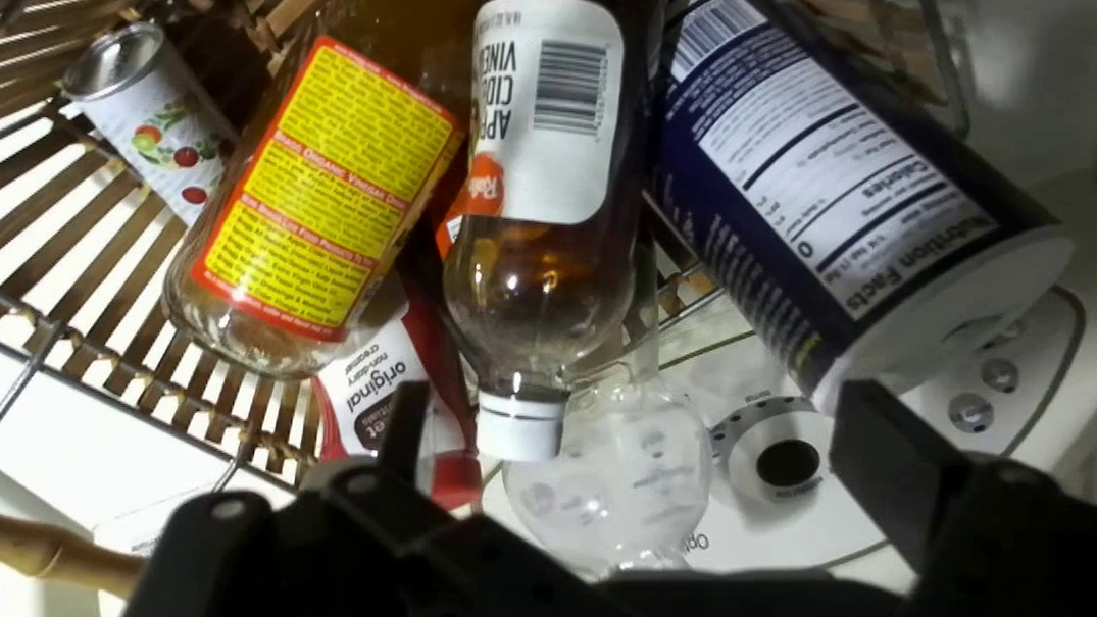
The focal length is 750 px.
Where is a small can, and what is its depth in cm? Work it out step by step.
Location: (151, 124)
Endpoints: (119, 154), (198, 82)
Apparent size = sqrt((198 - 119)**2 + (154 - 82)**2) = 107 px
Real size ~ 4.0 cm
Distance from the camera = focal length * real size / apparent size = 750 * 4.0 / 107 = 28.0 cm
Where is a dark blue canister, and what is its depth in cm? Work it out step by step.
Location: (819, 148)
Endpoints: (666, 88), (960, 331)
Apparent size = sqrt((960 - 666)**2 + (331 - 88)**2) = 381 px
Real size ~ 11.9 cm
Distance from the camera = focal length * real size / apparent size = 750 * 11.9 / 381 = 23.4 cm
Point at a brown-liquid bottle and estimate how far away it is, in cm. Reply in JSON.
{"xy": [544, 292], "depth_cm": 22.6}
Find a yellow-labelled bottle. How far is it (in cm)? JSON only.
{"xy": [326, 200], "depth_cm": 24.8}
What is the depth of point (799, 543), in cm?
41.1
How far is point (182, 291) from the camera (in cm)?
26.0
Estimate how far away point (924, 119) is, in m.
0.22
